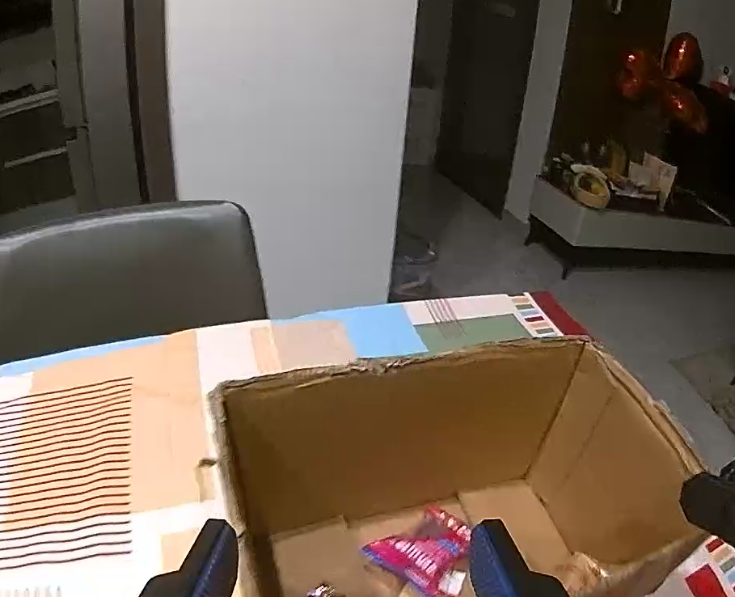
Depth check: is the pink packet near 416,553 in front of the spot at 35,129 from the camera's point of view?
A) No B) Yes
B
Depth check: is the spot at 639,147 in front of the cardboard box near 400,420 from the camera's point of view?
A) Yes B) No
B
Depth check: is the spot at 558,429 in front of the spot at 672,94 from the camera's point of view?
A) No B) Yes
B
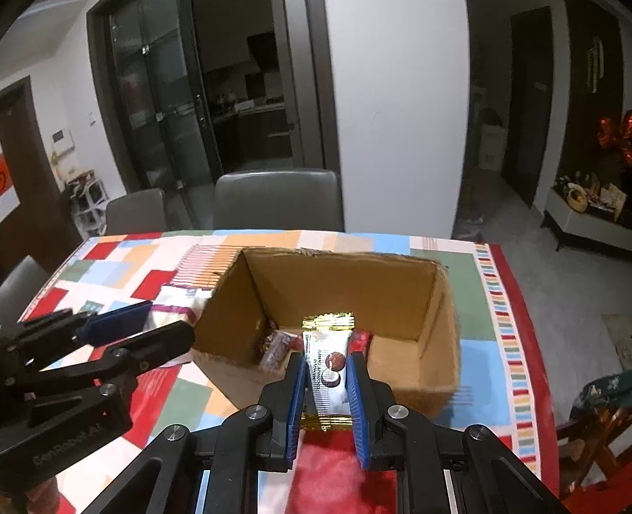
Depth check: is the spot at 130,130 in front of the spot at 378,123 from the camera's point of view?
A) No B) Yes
A
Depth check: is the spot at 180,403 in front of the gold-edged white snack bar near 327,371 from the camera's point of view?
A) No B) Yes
A
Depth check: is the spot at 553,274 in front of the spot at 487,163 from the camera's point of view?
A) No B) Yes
B
